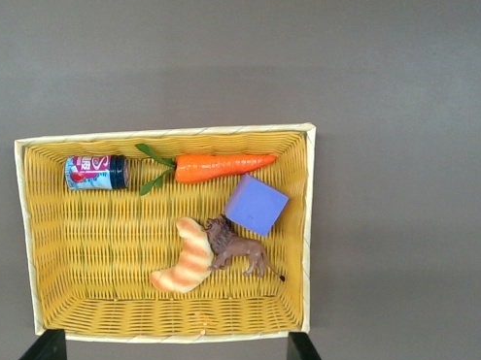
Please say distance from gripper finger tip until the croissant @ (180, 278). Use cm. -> 38.0 centimeters
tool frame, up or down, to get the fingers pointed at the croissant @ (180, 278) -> down
